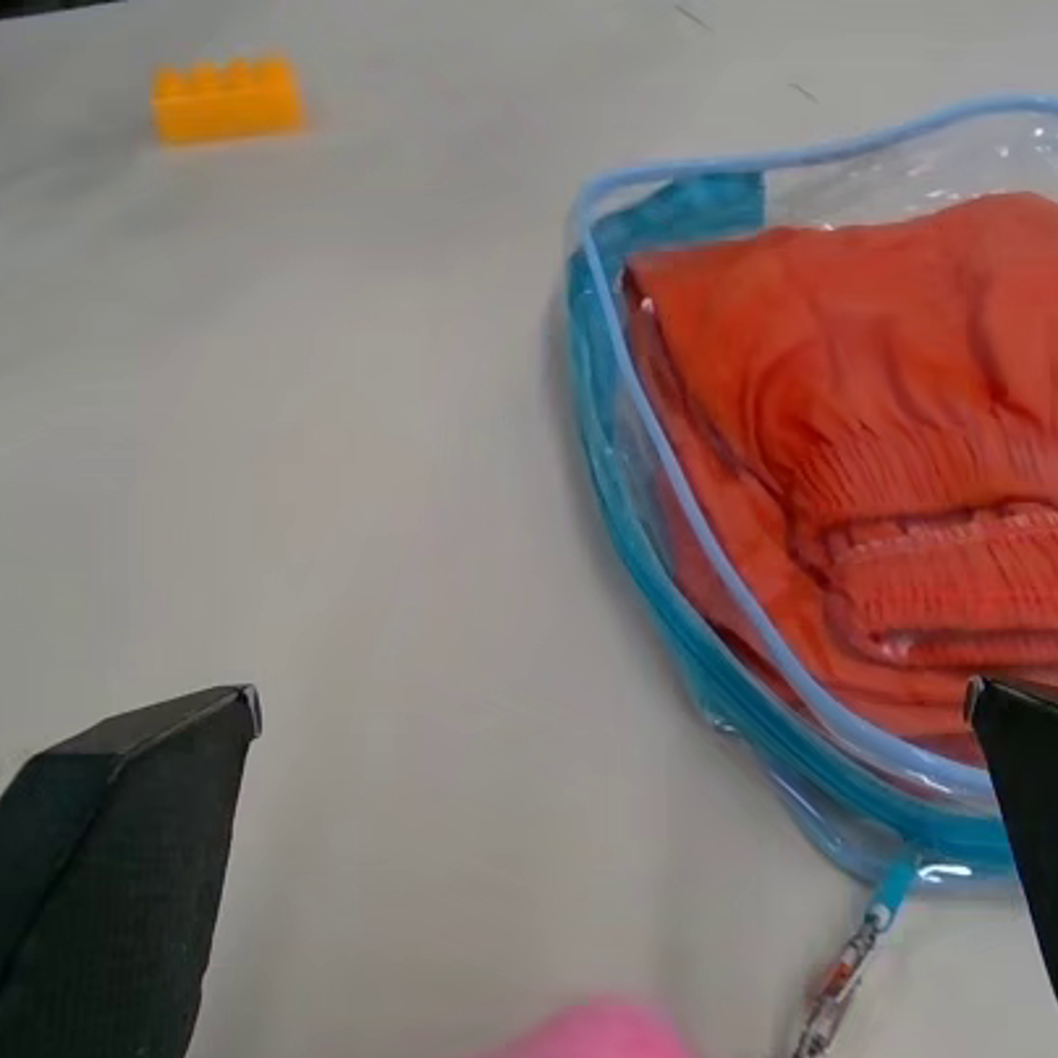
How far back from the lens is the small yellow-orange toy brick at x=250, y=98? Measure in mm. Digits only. 426
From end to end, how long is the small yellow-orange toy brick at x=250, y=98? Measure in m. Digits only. 0.058
